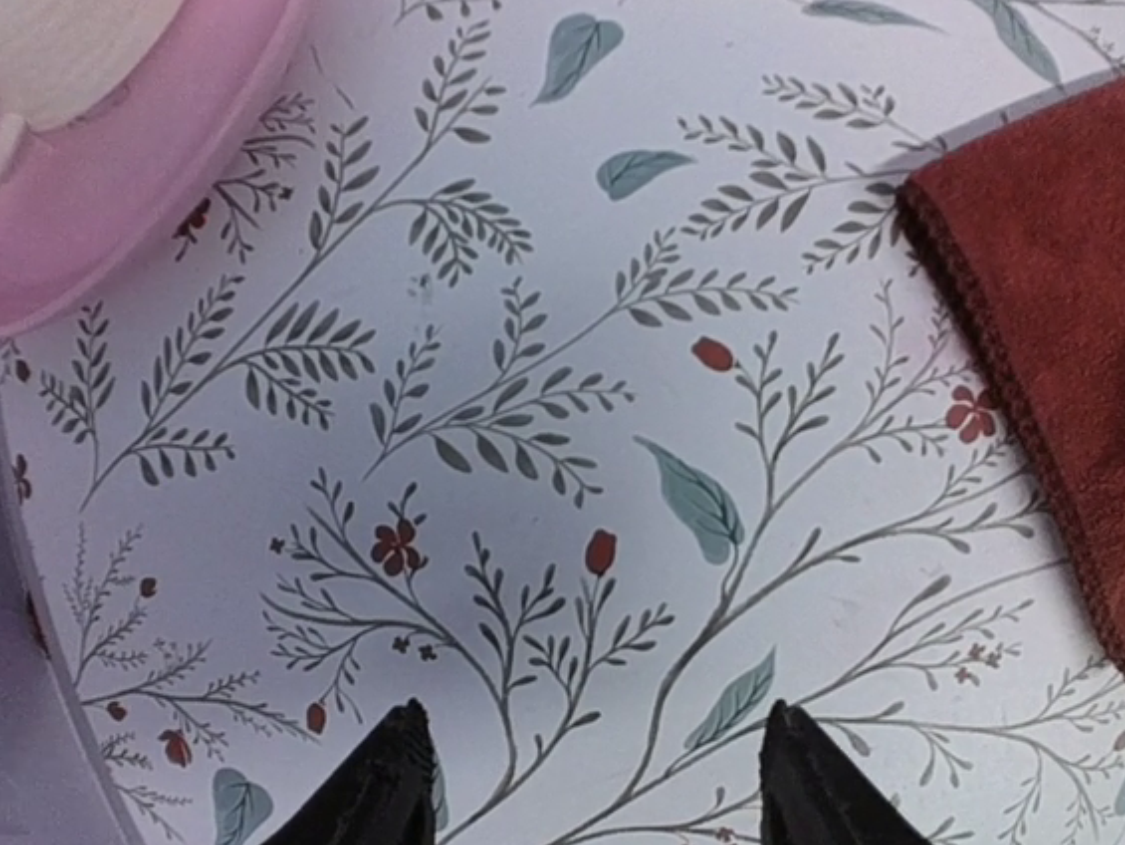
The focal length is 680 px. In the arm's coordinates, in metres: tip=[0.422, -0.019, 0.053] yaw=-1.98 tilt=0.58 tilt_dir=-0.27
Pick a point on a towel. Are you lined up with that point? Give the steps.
Towel: at (1076, 232)
Where the gripper would land: (617, 658)
Error right in the picture ≈ 0.116 m
Error up in the picture ≈ 0.098 m
Picture right, in the arm's axes = (cos(yaw), sin(yaw)) = (cos(-1.98), sin(-1.98)) = (-0.398, -0.917)
Picture up, in the arm's axes = (-sin(yaw), cos(yaw)) = (0.917, -0.398)
Move = error right × picture right + error up × picture up = 0.116 × (-0.398, -0.917) + 0.098 × (0.917, -0.398) = (0.044, -0.145) m
Goal = tip + move = (0.422, -0.019) + (0.044, -0.145) = (0.466, -0.164) m
Distance to move = √(0.044² + (-0.145)²) = 0.152 m
Lined up (within 0.02 m)? 0.152 ≥ 0.02, so no
